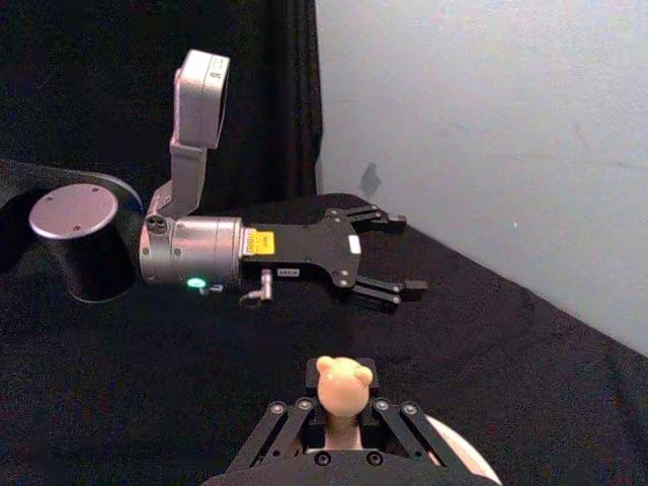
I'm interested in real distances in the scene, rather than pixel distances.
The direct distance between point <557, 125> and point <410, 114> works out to 25.6 cm.
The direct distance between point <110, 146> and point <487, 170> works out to 69.3 cm.
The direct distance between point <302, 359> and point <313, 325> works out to 5.7 cm.
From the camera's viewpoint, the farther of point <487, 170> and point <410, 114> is point <410, 114>.
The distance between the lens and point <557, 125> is 44.5 cm.
